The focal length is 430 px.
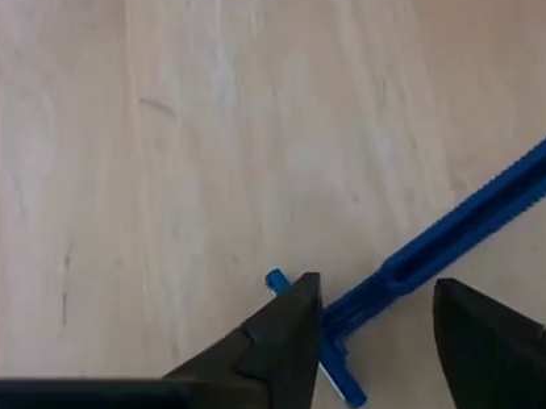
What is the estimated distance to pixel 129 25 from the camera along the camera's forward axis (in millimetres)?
114

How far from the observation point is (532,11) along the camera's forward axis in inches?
3.78

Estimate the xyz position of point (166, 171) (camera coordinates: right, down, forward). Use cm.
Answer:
(-2.5, -0.8, 10.8)

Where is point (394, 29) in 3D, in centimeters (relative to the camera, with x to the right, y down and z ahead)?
(3.0, -4.3, 10.2)

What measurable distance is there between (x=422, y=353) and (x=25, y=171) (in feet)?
0.349

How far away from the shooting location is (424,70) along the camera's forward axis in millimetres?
99

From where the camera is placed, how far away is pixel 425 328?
9.4 centimetres

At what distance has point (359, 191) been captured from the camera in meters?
0.099

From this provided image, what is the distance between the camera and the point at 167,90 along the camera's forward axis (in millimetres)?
110

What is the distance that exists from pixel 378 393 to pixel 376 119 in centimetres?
6.4

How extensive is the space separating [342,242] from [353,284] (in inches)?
0.40

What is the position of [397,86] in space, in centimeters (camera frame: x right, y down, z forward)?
(3.0, -2.8, 10.0)

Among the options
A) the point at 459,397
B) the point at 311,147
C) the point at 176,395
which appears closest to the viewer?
the point at 176,395

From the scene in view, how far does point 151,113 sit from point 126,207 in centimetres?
2.4

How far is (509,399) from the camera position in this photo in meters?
0.062

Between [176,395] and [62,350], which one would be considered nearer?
[176,395]

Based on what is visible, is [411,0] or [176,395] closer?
[176,395]

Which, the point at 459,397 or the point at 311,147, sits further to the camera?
the point at 311,147

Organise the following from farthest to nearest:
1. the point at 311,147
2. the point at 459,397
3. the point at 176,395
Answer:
1. the point at 311,147
2. the point at 459,397
3. the point at 176,395

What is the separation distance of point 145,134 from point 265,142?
0.098ft

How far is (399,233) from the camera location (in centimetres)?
9.6

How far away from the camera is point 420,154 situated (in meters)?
0.097
